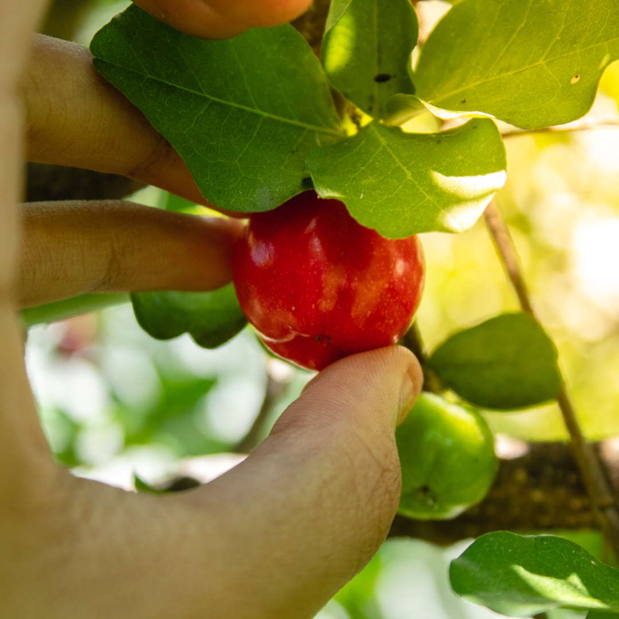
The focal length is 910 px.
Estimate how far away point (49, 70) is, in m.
0.111
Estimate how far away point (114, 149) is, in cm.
11.9
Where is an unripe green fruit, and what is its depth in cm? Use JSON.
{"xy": [443, 458], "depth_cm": 13.0}
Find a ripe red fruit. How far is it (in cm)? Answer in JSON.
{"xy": [325, 282], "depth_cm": 11.3}
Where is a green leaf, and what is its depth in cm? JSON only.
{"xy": [224, 102], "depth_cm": 11.1}
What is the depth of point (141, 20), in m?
0.107
